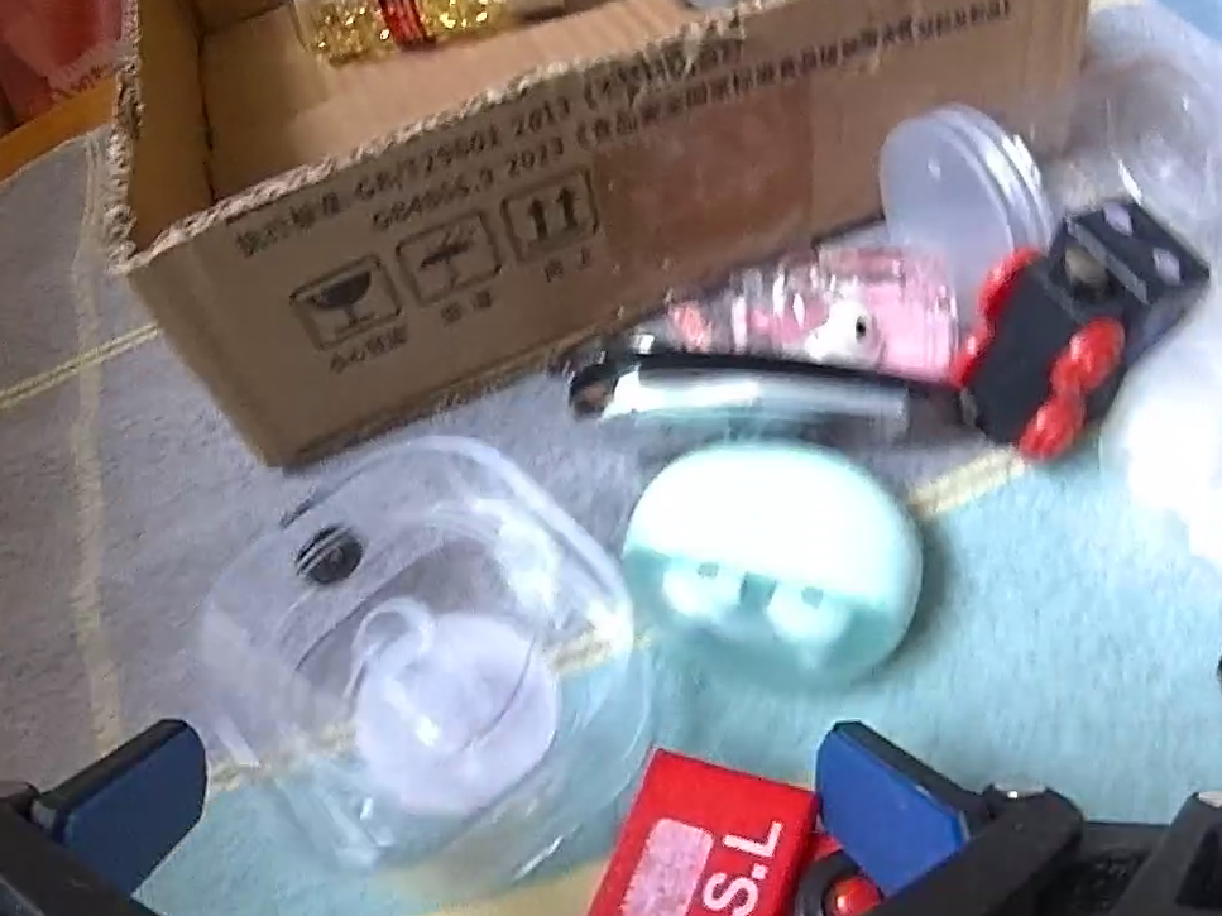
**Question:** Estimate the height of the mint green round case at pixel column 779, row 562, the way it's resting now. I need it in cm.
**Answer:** 2.2

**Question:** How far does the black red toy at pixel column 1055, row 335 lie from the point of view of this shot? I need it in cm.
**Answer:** 16.1

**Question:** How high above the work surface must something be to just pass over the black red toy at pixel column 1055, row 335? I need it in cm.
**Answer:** 5.2

